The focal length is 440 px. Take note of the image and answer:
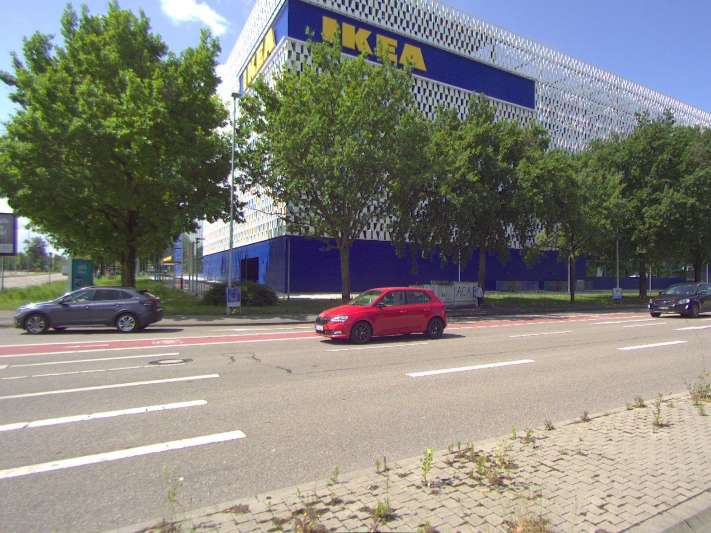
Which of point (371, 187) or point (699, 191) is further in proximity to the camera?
point (699, 191)

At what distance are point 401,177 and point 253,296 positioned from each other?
10.3 metres

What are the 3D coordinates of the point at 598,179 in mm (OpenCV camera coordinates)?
(21690, -7446, 38123)

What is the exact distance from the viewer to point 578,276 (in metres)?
53.7

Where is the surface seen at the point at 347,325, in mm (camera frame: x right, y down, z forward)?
(-208, 1480, 11446)

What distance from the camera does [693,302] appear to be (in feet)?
65.8

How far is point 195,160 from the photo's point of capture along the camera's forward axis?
71.0 ft

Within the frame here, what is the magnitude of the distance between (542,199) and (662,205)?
15.9m

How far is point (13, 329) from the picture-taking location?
14218 millimetres

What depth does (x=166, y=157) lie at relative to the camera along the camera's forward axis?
74.6 ft

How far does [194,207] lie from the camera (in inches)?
854

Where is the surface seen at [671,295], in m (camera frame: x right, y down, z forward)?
(15.04, 1.32, 20.13)

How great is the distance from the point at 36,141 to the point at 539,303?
28.6m

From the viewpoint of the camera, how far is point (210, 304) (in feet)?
72.1

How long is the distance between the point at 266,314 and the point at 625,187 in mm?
34128

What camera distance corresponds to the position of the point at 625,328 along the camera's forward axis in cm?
1332

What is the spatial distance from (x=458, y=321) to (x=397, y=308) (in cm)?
552

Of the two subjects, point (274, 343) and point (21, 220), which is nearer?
point (274, 343)

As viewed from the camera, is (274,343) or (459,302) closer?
(274,343)

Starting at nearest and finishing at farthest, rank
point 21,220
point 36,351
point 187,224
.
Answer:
point 36,351 < point 187,224 < point 21,220

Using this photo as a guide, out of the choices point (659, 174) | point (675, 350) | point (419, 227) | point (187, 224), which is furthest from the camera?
point (659, 174)

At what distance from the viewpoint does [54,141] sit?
20.8 meters

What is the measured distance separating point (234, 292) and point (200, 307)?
6.01 feet
